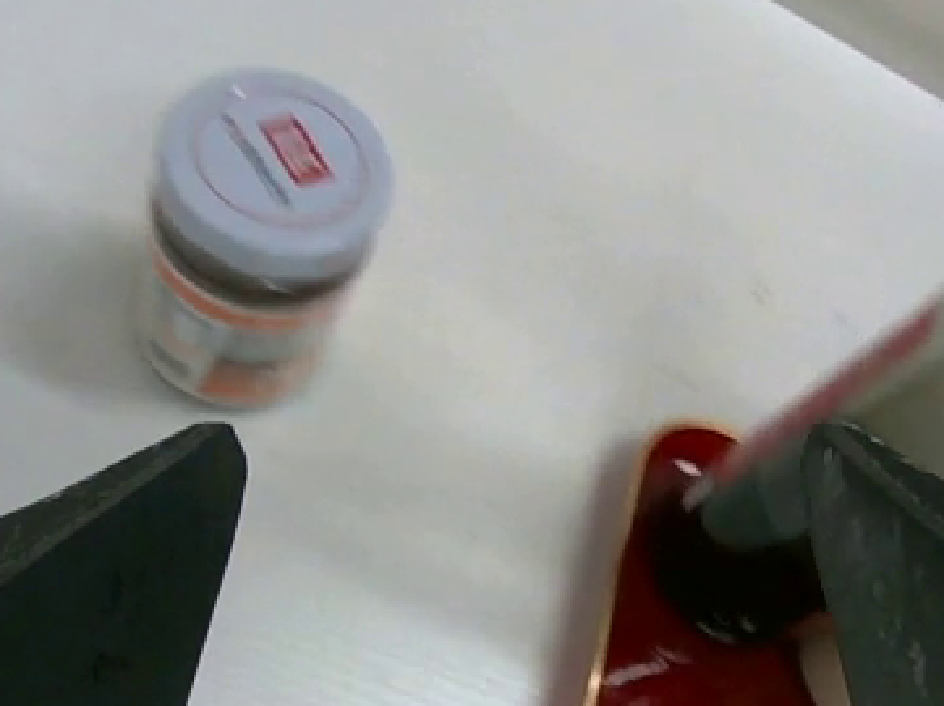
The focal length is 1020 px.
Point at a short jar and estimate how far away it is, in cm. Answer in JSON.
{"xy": [270, 189], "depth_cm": 26.3}
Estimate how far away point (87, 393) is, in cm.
31.4
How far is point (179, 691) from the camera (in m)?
0.126
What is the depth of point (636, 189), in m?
0.454
